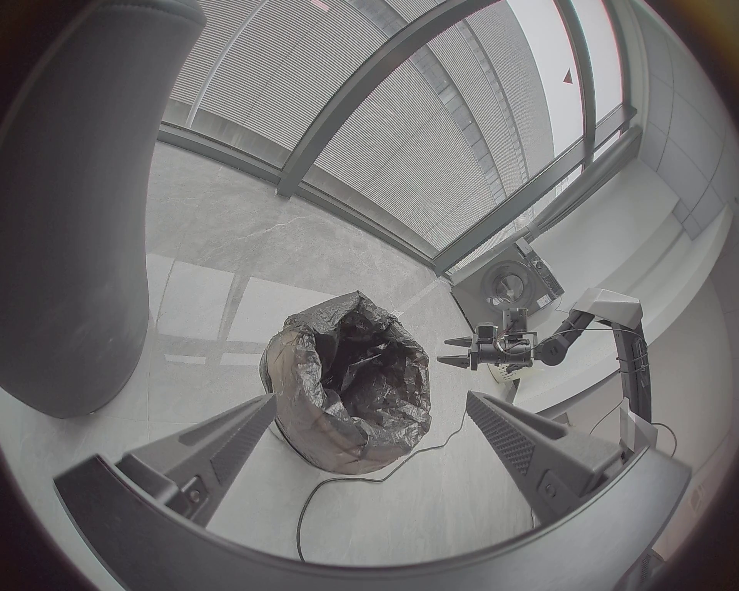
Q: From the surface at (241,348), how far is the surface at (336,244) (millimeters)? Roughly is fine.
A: ~605 mm
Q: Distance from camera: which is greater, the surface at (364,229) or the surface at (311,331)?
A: The surface at (364,229)
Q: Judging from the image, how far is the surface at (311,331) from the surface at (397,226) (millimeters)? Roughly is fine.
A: ~1277 mm
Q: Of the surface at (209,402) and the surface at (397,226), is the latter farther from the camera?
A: Yes
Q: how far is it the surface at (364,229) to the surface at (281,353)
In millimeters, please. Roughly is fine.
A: ~1098 mm
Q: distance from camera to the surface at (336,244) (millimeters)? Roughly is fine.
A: ~856 mm
